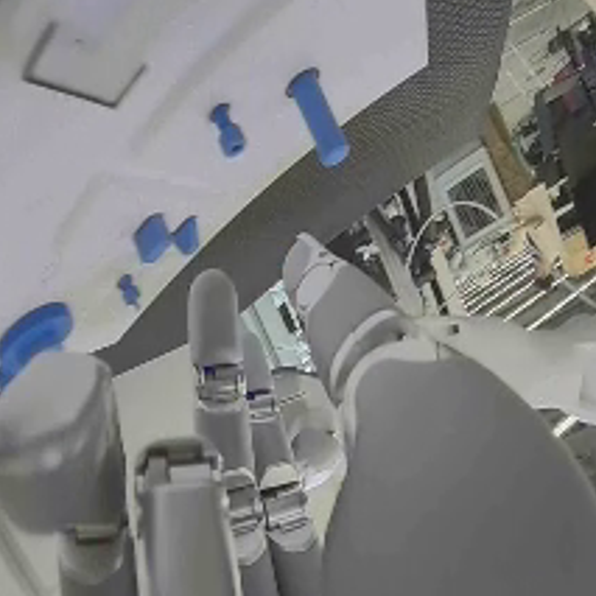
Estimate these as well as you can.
- Tell me how far into the scene point (505, 163) sits, measured from the camera.
- 216.9 centimetres
- Has point (499, 331) got more than 20 centimetres of space between it and the camera?
- yes
- Point (264, 32) or point (138, 211): which one is farther away from the camera?
- point (138, 211)
